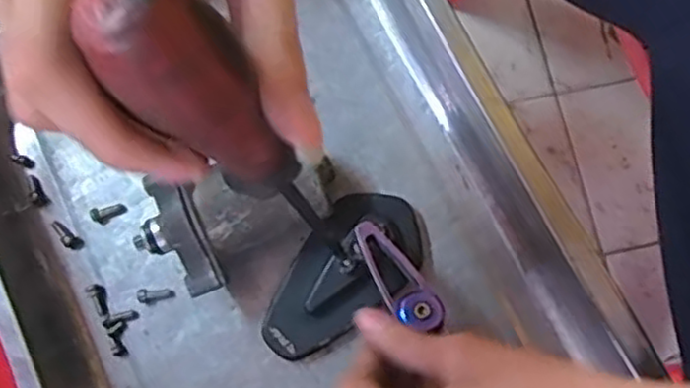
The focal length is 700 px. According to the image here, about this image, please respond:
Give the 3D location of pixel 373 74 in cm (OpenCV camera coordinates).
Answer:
(1.7, -7.2, 42.6)

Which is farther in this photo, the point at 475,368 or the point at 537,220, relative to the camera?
the point at 537,220

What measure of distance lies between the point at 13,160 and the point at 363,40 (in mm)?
225

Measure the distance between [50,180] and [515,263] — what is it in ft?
0.918

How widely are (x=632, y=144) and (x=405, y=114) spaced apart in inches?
21.12

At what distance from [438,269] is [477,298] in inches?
1.05

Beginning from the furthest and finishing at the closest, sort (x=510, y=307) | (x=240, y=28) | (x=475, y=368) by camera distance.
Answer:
1. (x=510, y=307)
2. (x=475, y=368)
3. (x=240, y=28)

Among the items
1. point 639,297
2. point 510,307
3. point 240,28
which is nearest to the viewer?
point 240,28

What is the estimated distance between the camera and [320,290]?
381 mm

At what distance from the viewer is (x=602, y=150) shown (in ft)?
2.809

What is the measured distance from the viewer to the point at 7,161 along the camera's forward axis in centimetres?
43.4

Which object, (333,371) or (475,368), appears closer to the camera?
(475,368)

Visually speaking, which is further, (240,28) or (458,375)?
(458,375)

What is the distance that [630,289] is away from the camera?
2.650ft

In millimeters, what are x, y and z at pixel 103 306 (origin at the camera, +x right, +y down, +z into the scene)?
(-140, 65, 403)

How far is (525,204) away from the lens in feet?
1.310

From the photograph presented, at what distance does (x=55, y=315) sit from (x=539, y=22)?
0.687m

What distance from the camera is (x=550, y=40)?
0.881m

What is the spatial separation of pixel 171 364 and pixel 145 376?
1.6 cm

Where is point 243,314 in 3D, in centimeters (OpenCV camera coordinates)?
(-5.8, 6.9, 39.9)

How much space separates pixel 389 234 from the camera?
38.3 centimetres

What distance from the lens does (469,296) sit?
38.9cm

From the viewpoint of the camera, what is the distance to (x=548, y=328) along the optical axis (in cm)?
37.5
